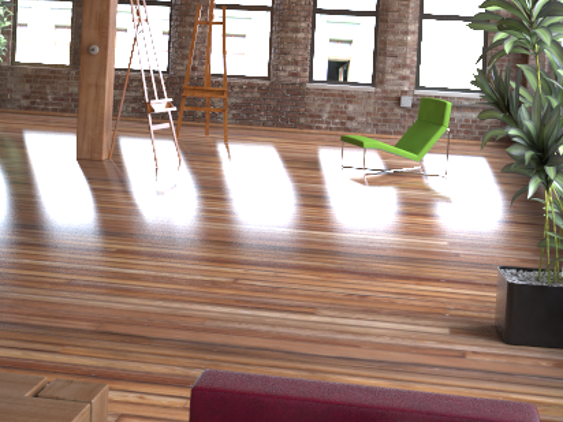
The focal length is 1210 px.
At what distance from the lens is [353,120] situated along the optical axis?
16877 millimetres

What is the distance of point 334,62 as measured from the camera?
16.9 m

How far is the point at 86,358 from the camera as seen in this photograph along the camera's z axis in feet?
17.8

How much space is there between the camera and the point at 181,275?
7228 millimetres

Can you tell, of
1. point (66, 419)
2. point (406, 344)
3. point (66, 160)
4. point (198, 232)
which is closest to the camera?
point (66, 419)

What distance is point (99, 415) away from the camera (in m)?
3.17

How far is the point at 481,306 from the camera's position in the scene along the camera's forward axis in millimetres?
6919

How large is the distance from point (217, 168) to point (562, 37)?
6.74 m

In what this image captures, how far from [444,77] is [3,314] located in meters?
11.6

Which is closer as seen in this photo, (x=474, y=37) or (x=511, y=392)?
(x=511, y=392)

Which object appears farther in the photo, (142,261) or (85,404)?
(142,261)

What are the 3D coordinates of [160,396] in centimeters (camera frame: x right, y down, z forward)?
(-49, 74, 496)

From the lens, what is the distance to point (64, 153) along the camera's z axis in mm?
12842

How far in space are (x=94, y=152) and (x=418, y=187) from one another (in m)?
3.32

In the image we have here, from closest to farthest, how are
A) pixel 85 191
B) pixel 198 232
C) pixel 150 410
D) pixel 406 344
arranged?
1. pixel 150 410
2. pixel 406 344
3. pixel 198 232
4. pixel 85 191

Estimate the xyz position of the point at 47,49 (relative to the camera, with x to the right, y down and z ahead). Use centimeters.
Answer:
(-343, -235, 1746)

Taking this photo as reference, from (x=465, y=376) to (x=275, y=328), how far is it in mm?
1048

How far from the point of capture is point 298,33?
55.1 ft

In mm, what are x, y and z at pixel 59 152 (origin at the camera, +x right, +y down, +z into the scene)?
(-2386, -627, 12931)

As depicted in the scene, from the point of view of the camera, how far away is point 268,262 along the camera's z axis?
305 inches

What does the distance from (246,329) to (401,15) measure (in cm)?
1113

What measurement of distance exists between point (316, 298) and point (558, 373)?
5.24 ft

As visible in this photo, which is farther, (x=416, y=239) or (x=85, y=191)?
(x=85, y=191)
